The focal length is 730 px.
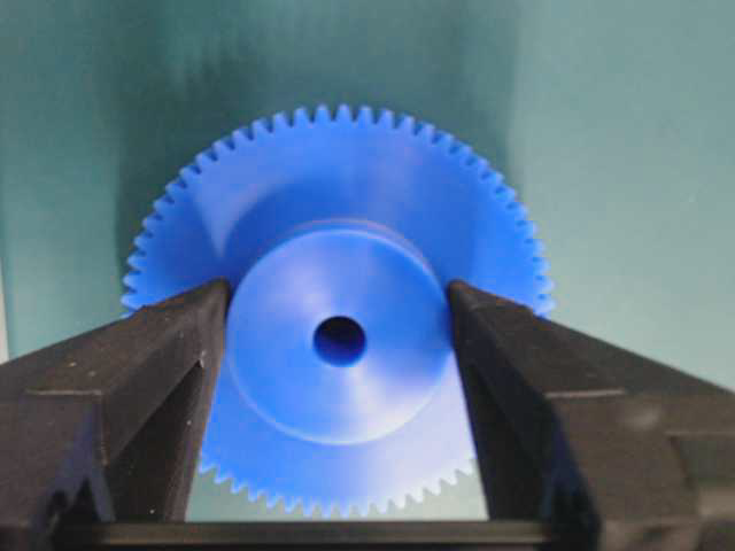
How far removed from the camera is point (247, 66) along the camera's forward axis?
154mm

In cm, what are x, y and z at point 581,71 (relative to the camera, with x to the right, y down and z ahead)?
(4.9, -4.3, 15.8)

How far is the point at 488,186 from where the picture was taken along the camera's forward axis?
0.159 meters

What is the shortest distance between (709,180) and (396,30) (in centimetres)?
7.9

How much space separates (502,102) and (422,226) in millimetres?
32

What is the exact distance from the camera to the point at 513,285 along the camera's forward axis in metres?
0.163

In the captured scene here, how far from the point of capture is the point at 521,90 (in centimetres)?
15.8

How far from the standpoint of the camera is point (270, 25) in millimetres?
152

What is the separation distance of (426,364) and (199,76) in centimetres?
7.8

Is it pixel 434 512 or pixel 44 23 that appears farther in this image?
pixel 434 512

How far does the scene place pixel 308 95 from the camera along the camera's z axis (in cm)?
15.6

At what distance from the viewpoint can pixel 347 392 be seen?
0.159 m

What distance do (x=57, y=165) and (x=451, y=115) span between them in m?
0.086

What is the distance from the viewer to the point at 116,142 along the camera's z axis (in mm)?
157

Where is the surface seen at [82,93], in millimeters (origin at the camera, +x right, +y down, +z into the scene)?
(-57, -37, 153)
